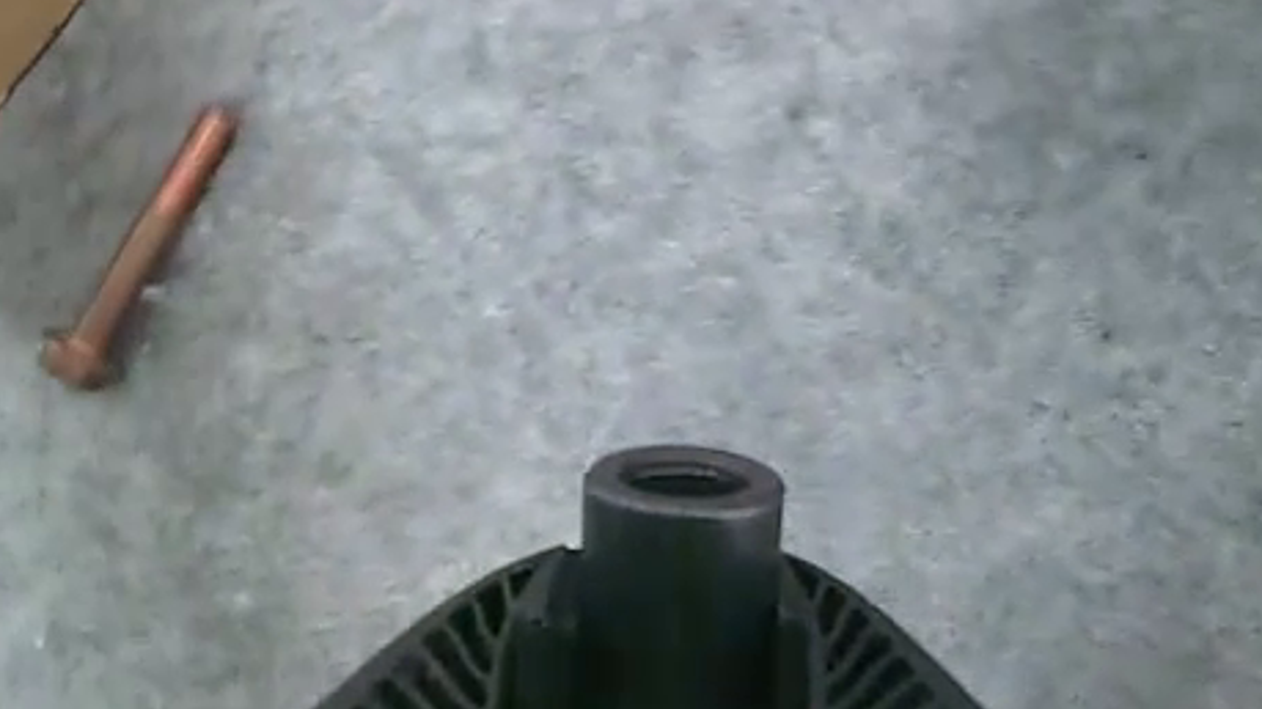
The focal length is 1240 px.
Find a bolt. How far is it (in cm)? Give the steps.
Pixel: (136, 251)
Edge pixels: (65, 383), (209, 105)
Span in the image = sqrt((209 - 65)^2 + (383 - 105)^2) = 313 px
True span ≈ 7.5 cm
Depth = focal length * true span / span in the image = 1240 * 7.5 / 313 = 29.7 cm
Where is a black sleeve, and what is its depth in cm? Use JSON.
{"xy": [677, 663], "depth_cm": 11.9}
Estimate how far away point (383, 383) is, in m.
0.293
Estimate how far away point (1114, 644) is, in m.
0.251
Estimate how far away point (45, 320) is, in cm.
31.7
